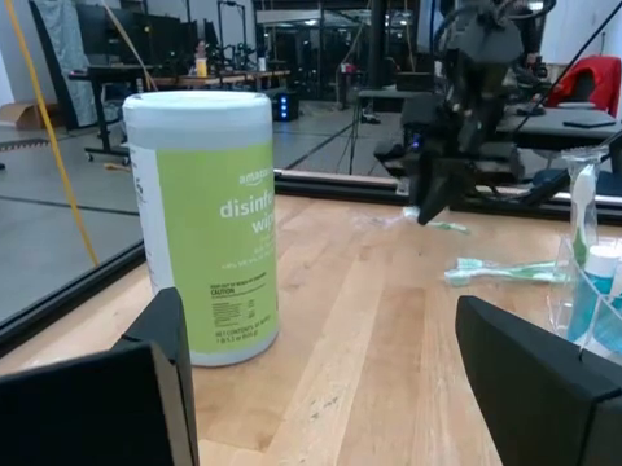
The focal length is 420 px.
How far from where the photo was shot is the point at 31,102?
5605 mm

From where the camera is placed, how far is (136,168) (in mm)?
302

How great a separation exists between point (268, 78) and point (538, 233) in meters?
4.78

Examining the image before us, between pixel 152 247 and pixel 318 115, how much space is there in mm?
4961

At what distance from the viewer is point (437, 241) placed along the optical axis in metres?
0.59

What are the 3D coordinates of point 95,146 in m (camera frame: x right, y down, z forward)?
(-2.448, -0.980, 4.900)

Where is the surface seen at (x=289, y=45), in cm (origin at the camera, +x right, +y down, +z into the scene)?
(-24.0, -214.7, 484.5)

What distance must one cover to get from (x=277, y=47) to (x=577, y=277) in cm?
506.6

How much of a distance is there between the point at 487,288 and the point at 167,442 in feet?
1.55

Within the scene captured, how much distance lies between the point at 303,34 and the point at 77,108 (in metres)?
2.97

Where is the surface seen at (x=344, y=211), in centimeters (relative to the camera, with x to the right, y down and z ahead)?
(5.7, -3.6, 71.3)

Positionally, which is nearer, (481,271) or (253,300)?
(253,300)

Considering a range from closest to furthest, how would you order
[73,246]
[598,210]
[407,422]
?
1. [407,422]
2. [598,210]
3. [73,246]

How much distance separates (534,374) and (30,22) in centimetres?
656.7

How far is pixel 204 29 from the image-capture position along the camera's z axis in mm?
4754

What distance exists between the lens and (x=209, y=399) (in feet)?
1.05

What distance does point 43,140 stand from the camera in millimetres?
5354

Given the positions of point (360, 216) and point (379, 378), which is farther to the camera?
point (360, 216)

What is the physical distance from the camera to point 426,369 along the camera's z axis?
0.35 m

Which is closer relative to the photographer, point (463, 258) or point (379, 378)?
point (379, 378)

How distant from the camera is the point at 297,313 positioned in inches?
16.82

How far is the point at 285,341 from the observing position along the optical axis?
1.268 ft

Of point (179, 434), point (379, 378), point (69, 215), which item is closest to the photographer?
point (179, 434)
